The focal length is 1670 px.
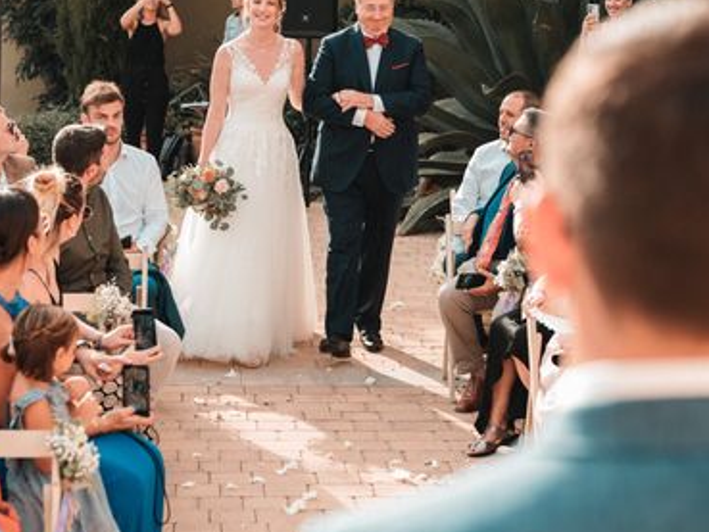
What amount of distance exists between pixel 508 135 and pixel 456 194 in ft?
1.42

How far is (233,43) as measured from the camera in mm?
8894

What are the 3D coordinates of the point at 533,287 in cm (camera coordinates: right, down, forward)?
(72, 8, 673)

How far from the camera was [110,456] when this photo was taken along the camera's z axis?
5037 millimetres

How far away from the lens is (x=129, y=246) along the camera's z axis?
816 cm

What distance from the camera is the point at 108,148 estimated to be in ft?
26.1

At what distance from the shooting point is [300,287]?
359 inches

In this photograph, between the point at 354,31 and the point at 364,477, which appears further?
the point at 354,31

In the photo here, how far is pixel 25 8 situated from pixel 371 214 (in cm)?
976

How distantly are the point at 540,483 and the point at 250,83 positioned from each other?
7871 mm

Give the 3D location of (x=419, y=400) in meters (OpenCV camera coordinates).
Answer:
(0.32, 0.66, 8.21)

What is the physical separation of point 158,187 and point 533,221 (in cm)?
714

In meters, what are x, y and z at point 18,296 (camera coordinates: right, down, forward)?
(-1.01, 0.09, 4.97)

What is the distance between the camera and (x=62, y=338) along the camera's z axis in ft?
15.0

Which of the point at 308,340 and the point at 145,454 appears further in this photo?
the point at 308,340

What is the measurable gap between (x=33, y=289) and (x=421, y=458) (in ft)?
7.56

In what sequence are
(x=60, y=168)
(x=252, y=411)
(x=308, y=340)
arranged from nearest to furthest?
(x=60, y=168) < (x=252, y=411) < (x=308, y=340)

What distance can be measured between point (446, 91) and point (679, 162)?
13053mm

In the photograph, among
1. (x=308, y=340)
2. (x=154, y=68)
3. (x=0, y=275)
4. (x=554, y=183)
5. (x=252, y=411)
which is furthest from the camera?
(x=154, y=68)

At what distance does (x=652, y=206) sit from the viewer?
43.1 inches

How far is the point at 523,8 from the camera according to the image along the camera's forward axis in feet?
42.7

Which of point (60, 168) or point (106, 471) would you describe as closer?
point (106, 471)

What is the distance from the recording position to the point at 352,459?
23.7 ft
